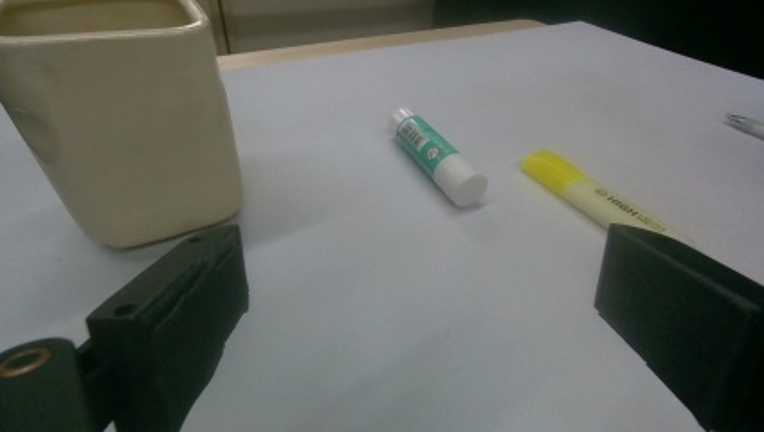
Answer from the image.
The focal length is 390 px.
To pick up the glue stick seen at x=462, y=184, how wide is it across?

~24mm

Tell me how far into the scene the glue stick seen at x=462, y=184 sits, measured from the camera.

~244mm

